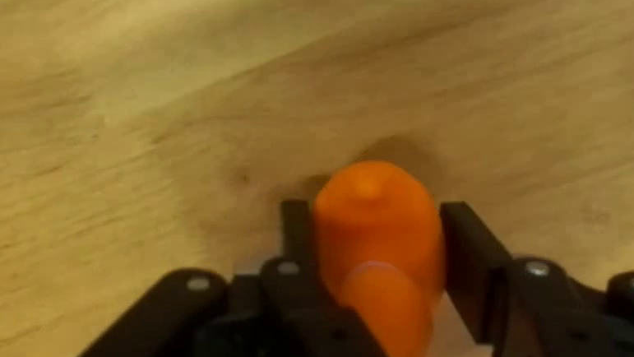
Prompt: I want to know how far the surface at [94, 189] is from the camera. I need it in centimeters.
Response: 19.8 cm

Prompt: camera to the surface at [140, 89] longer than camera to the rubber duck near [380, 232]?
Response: Yep

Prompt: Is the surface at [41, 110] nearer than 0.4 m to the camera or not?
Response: Yep

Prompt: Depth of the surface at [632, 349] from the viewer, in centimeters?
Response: 12.1 cm

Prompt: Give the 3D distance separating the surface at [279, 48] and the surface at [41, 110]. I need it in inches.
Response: 3.2 in

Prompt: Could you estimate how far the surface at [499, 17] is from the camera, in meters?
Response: 0.179 m

